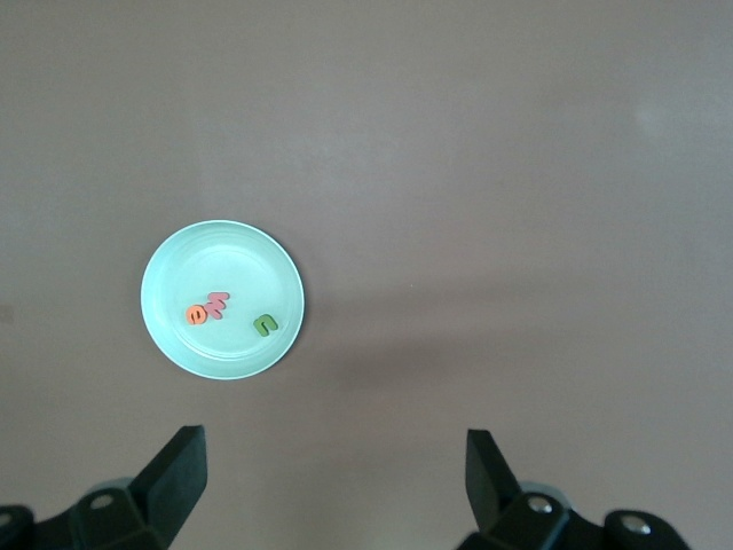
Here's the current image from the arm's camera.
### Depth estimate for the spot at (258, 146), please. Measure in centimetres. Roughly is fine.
Its depth is about 54 centimetres.

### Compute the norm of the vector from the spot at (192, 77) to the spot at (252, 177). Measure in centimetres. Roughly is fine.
Somewhere around 14 centimetres.

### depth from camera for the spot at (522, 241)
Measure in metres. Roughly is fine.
Approximately 0.56 metres.

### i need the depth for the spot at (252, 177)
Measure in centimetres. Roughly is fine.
It's about 54 centimetres away.

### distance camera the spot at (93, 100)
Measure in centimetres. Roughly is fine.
Roughly 53 centimetres.

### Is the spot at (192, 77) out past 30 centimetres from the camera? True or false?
true

